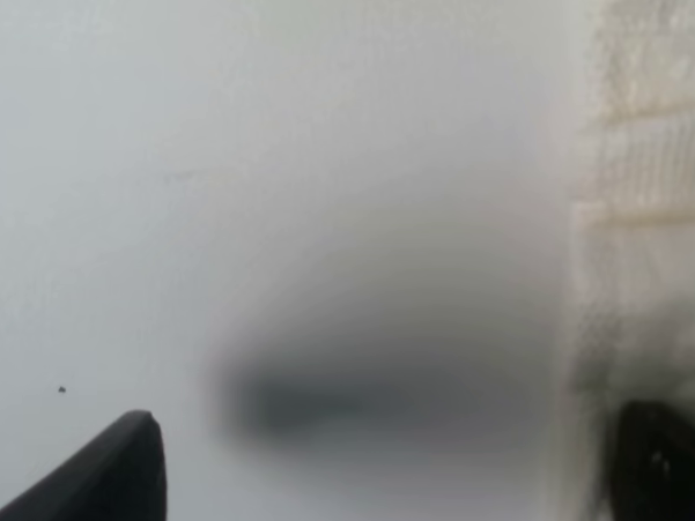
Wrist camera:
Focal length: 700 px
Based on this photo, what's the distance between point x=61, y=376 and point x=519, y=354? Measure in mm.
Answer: 87 mm.
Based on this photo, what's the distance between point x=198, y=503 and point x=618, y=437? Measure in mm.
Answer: 83 mm.
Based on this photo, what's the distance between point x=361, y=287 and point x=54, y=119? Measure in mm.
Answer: 57 mm.
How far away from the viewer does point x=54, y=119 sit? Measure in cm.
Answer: 11.6 cm.
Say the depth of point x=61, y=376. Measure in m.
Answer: 0.138 m.
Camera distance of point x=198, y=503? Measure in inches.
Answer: 5.7 in.
